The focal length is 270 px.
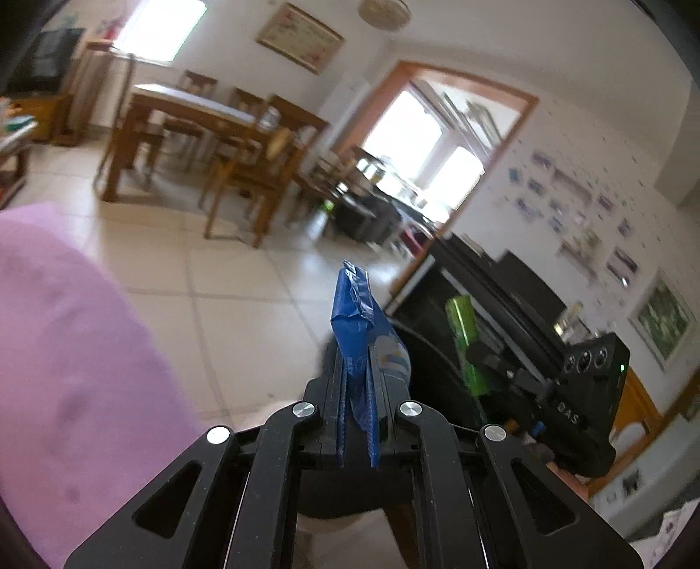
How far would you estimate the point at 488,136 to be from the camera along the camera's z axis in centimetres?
301.3

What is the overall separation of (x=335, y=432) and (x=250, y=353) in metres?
1.12

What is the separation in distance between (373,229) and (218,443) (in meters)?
3.06

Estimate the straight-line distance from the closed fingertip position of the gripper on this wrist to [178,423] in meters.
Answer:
0.13

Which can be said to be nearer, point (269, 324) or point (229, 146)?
point (269, 324)

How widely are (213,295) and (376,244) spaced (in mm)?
2428

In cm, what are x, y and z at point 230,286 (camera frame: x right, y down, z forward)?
(-63.8, -3.1, 131.8)

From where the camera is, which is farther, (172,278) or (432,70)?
(432,70)

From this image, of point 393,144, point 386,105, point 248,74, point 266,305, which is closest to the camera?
point 266,305

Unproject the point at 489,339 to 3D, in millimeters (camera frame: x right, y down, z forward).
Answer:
(752, 256, 1338)

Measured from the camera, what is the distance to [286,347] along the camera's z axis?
1.23 m

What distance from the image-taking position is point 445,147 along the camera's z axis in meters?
3.87

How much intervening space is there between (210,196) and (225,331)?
4.707 feet

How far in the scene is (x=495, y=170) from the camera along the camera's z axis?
1.82 metres

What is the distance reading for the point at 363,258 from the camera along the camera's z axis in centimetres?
282.3

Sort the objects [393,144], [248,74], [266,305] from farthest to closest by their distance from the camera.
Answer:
1. [393,144]
2. [248,74]
3. [266,305]

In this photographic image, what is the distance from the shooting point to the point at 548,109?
1.46 m

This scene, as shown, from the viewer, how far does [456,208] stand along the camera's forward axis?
6.630 feet

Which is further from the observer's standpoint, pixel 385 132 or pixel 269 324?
pixel 385 132

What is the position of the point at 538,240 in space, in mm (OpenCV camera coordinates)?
(1363, -384, 1625)

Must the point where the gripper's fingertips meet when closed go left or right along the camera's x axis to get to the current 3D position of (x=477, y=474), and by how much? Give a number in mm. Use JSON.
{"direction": "right", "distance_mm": 35}

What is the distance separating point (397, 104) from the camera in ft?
10.20

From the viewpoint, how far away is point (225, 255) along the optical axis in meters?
1.48

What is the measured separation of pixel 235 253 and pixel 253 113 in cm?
203.8

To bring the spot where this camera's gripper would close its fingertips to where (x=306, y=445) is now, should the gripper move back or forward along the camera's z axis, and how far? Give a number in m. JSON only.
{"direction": "back", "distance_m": 0.066}

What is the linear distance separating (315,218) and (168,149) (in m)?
1.88

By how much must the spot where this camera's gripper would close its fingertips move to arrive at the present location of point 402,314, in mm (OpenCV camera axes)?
(373, 132, 1887)
